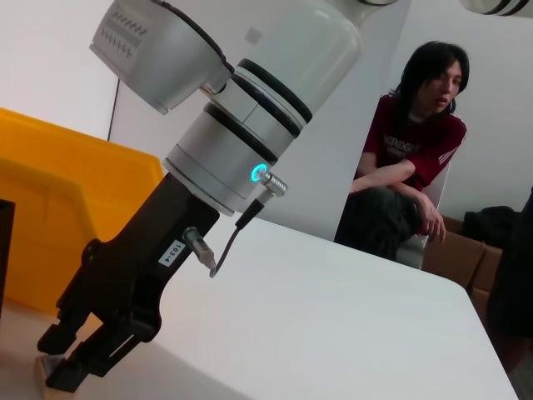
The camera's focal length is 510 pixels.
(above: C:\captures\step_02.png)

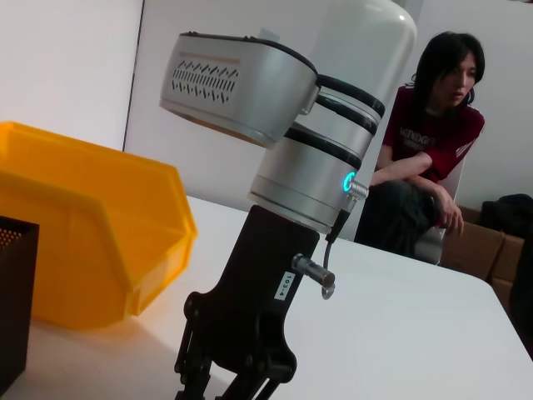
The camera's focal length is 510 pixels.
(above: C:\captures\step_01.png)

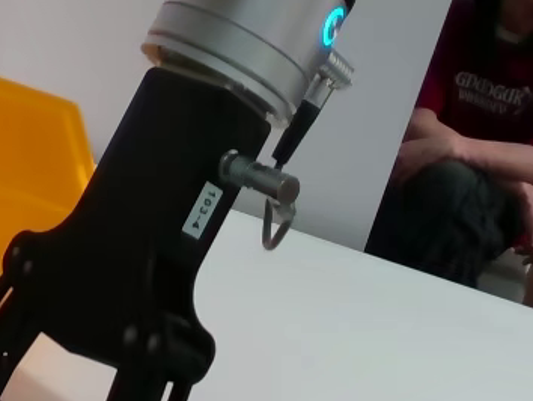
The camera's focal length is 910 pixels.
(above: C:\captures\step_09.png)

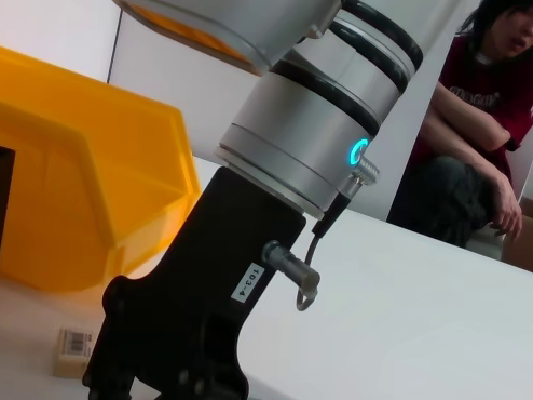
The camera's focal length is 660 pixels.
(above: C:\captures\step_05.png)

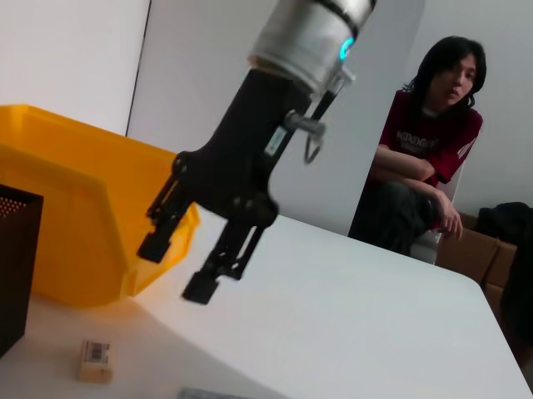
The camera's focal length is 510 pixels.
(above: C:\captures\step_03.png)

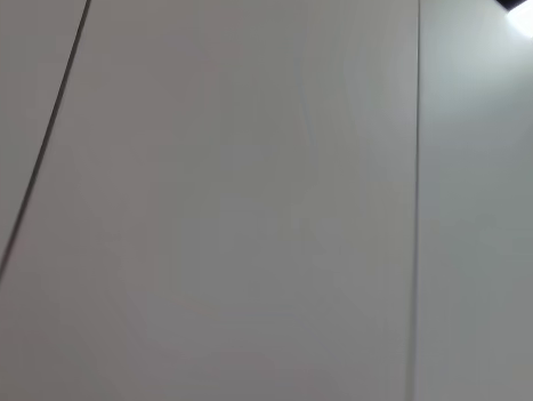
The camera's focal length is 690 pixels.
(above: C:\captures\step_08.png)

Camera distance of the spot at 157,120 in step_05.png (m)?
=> 0.515
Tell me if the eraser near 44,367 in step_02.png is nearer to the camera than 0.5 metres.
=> yep
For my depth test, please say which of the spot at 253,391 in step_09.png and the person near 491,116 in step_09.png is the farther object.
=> person near 491,116 in step_09.png
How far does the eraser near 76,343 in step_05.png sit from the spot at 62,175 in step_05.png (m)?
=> 0.103
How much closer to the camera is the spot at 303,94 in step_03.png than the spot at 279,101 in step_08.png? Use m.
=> 0.312
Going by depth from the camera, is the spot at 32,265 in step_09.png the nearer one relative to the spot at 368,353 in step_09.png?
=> yep
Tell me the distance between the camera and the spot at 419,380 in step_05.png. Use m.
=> 0.473
